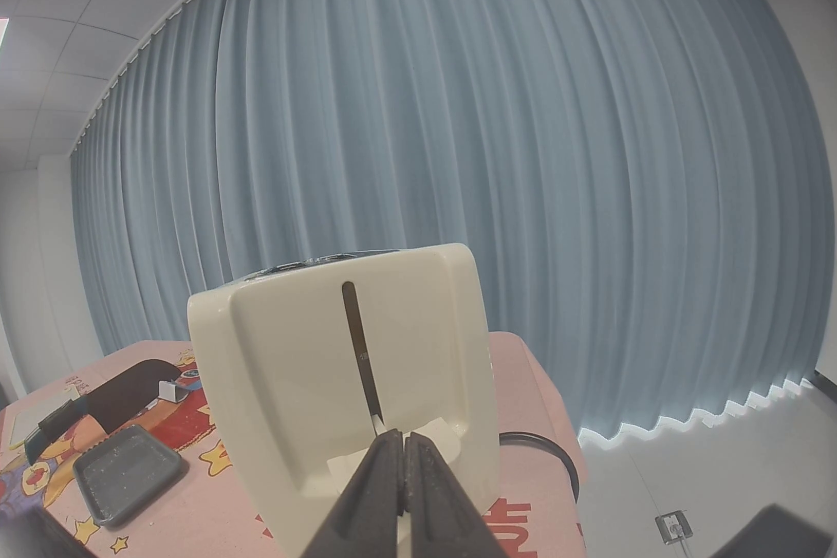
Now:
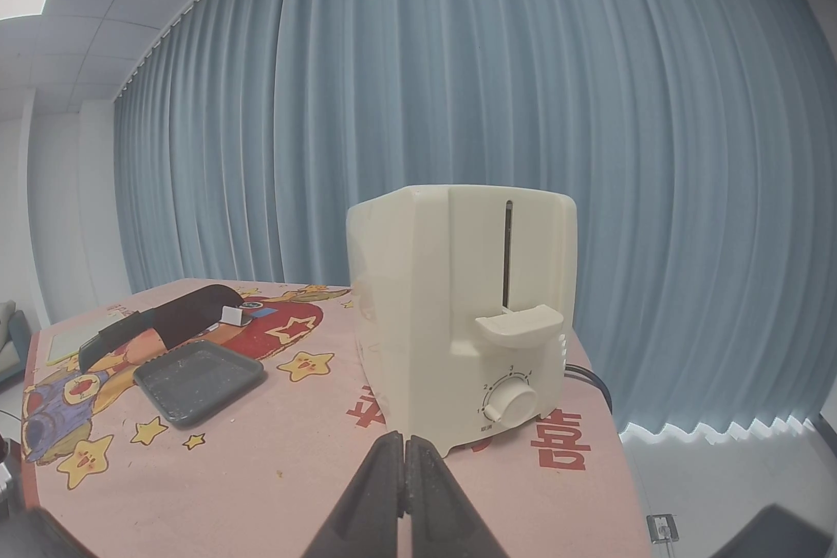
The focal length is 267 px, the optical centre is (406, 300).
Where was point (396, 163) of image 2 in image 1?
[341, 197]
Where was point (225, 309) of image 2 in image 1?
[161, 384]
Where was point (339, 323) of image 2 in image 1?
hidden
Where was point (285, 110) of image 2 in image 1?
[228, 154]
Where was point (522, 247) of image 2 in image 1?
[382, 344]
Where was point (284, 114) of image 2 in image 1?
[227, 158]
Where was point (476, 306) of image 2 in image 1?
[319, 440]
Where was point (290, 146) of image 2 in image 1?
[235, 191]
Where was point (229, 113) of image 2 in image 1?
[175, 161]
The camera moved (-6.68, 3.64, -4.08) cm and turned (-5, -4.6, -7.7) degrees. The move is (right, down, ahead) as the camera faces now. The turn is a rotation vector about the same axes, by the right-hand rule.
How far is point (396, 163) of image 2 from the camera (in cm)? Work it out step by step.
In image 1: (341, 197)
Lens distortion: too large to triangulate
Estimated depth: about 92.8 cm
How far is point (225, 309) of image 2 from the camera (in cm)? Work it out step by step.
In image 1: (161, 384)
Lens distortion: too large to triangulate
Estimated depth: about 38.8 cm
